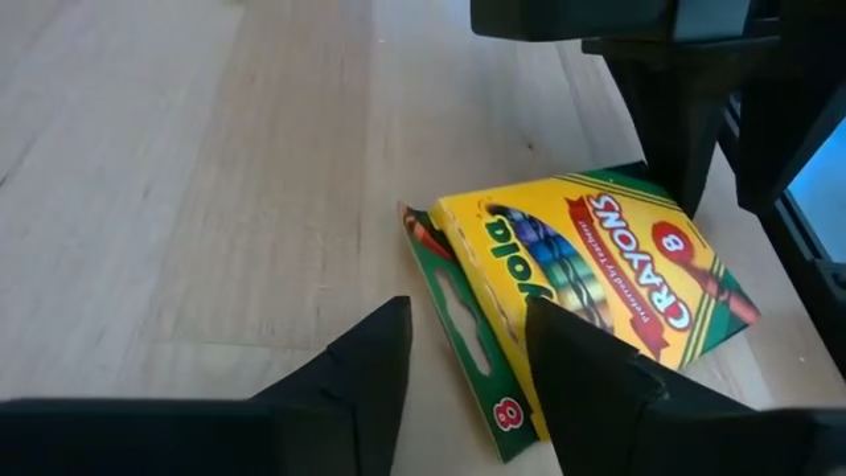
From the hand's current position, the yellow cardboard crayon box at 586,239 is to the right.
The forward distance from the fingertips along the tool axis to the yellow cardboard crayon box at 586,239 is 0.035 metres.
